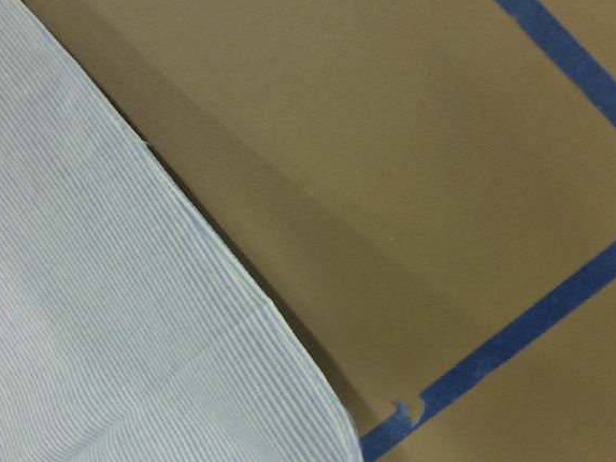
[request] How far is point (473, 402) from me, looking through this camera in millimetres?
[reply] about 184 mm
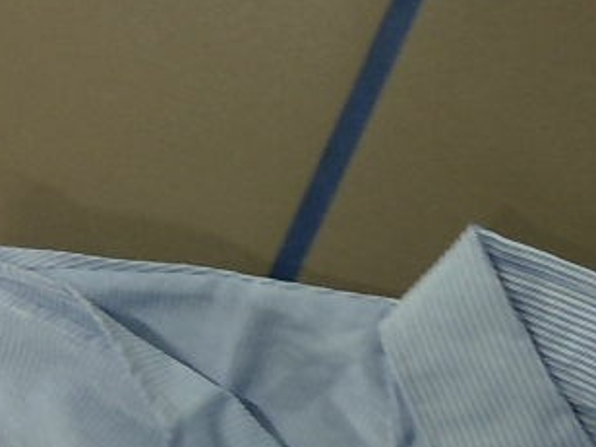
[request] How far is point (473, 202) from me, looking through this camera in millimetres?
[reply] about 277 mm
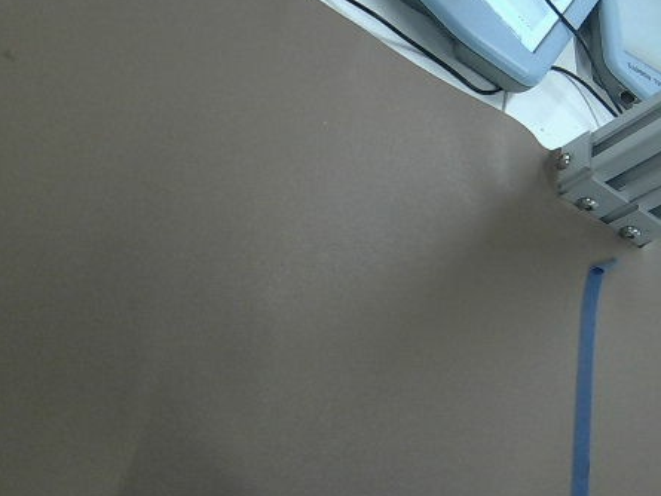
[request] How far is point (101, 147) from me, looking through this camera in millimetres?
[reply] about 245 mm
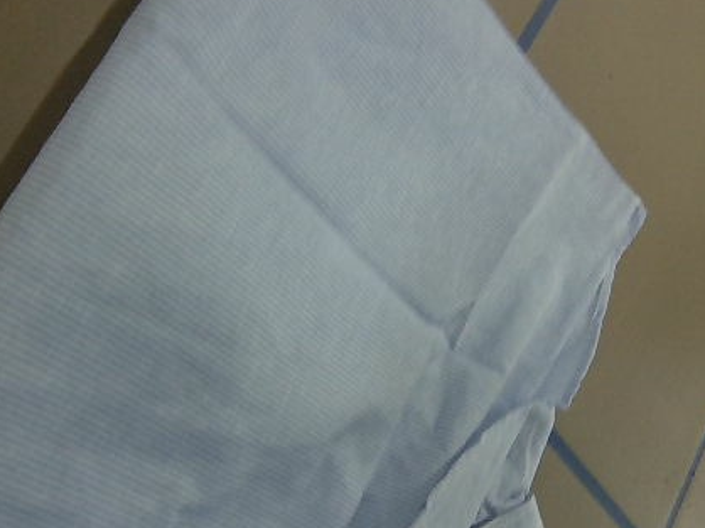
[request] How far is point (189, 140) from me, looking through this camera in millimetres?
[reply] about 297 mm
